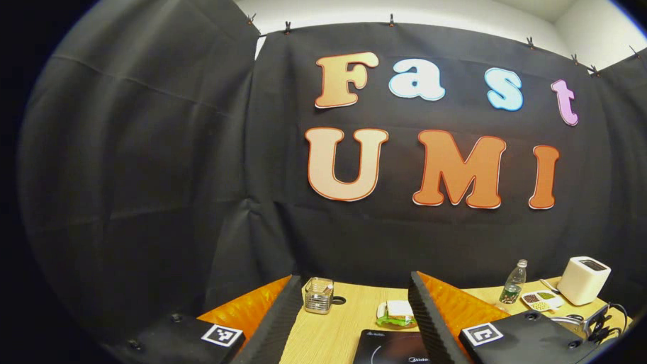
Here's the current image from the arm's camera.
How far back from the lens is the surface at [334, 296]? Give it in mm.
650 mm
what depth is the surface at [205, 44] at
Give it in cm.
55.1 cm
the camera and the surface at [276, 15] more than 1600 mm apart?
no
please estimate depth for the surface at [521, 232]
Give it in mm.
614 mm
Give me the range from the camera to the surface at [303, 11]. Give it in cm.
83.5 cm
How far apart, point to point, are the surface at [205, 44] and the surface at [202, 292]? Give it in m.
0.925 m
